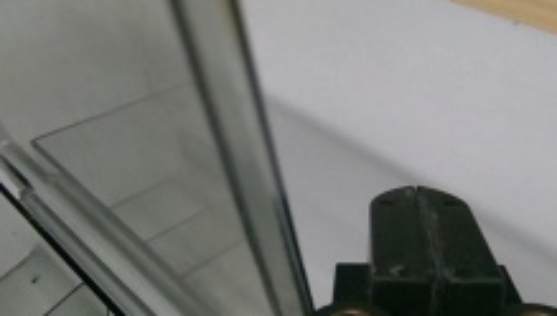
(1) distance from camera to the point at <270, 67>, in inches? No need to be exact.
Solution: 11 inches.
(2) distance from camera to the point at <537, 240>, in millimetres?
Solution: 181 millimetres.
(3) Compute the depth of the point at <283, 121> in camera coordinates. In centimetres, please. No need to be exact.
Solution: 26 centimetres.
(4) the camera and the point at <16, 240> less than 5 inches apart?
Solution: No.
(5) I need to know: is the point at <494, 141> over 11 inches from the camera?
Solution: No.
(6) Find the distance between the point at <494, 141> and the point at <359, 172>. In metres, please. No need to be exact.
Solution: 0.06 metres.
